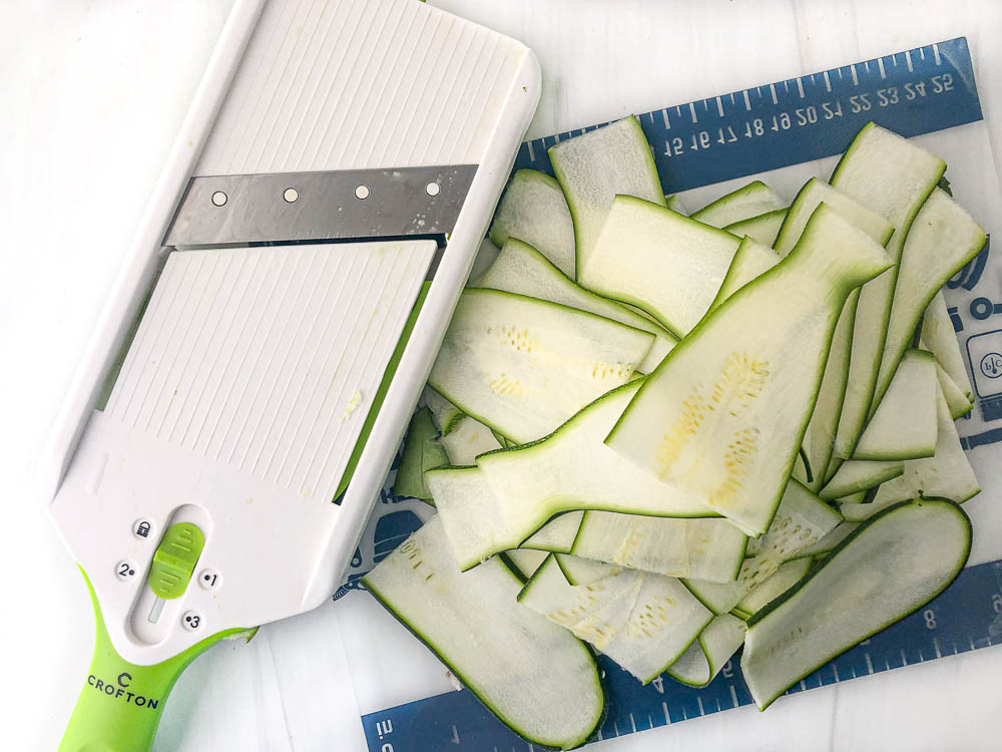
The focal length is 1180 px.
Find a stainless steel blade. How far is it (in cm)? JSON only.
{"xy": [320, 204], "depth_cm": 39.1}
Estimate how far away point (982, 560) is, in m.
0.410
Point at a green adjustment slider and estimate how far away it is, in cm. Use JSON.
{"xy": [175, 559], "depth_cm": 39.1}
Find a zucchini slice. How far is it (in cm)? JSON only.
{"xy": [898, 201], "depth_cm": 39.4}
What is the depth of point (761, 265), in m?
0.370
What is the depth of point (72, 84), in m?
0.435
